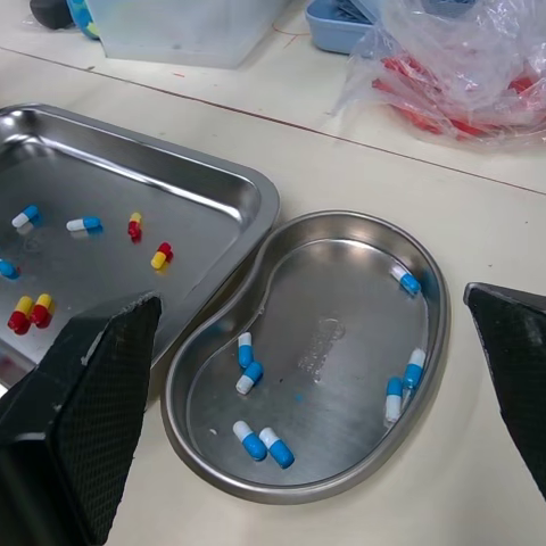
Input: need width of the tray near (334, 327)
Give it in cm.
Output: 11.0 centimeters
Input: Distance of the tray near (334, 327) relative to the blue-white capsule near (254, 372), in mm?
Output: 54 millimeters
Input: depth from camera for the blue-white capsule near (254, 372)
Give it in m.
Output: 0.225 meters
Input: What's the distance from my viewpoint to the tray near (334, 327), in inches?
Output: 9.8 inches
